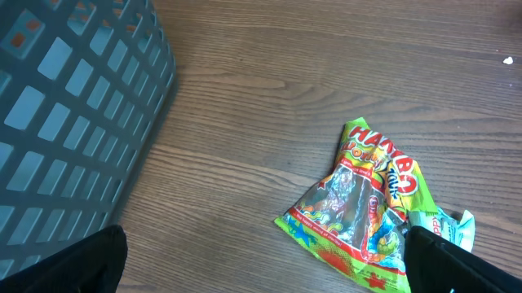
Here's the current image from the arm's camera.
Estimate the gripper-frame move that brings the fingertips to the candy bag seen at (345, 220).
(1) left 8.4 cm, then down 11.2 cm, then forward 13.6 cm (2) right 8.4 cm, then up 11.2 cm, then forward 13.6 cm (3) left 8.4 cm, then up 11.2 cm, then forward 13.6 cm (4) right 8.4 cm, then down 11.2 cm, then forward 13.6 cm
4
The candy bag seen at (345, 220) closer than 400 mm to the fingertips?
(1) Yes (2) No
1
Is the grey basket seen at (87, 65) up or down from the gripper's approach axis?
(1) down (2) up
2
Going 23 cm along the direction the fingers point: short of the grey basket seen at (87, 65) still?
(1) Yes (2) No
2
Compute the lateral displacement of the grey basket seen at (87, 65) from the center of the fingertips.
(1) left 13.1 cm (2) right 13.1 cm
1
